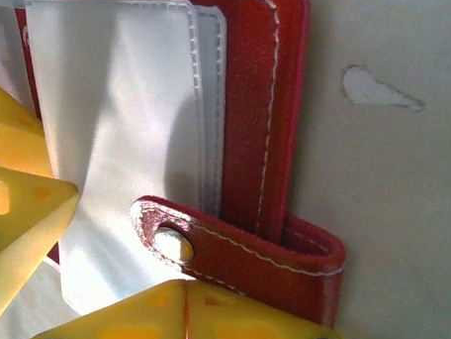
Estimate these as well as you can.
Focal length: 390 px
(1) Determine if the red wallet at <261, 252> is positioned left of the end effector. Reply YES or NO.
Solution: NO
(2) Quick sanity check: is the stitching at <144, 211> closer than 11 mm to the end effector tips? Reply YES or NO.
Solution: NO
